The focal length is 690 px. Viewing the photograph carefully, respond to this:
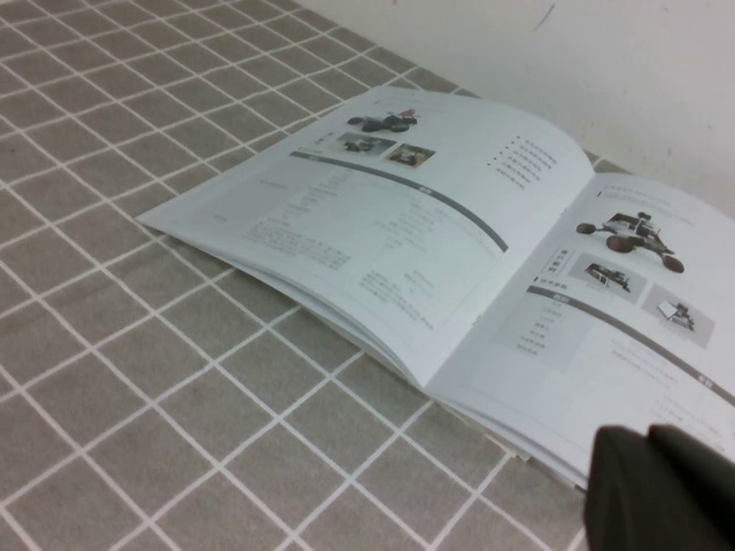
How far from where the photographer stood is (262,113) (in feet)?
1.85

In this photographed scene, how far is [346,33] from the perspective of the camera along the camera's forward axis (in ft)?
2.28

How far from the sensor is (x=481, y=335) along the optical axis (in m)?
0.40

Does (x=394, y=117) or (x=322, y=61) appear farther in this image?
(x=322, y=61)

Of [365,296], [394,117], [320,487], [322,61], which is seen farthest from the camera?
[322,61]

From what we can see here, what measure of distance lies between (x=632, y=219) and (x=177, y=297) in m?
0.32

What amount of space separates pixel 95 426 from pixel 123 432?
0.044 feet

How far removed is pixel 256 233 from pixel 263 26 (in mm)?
335

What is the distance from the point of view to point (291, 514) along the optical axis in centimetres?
32.3

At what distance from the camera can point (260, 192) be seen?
467 millimetres

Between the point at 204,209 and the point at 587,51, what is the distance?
1.118 ft

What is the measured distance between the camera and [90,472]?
0.32 metres

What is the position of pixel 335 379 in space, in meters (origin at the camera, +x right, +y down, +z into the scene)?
(-0.016, 0.049, 0.383)

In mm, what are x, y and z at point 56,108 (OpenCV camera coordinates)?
(-226, -134, 516)

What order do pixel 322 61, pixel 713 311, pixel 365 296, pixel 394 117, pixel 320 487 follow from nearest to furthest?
pixel 320 487
pixel 365 296
pixel 713 311
pixel 394 117
pixel 322 61

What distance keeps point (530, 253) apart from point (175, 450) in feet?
0.86

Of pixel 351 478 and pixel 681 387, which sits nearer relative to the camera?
pixel 351 478

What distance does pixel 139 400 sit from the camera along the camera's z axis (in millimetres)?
353

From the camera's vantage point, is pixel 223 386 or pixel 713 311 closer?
pixel 223 386

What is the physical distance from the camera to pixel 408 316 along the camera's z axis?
0.39m

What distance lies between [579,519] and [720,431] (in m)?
0.10

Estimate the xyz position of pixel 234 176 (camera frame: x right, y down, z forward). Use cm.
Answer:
(-9.1, -8.0, 48.9)

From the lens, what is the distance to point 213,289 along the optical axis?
0.41 metres
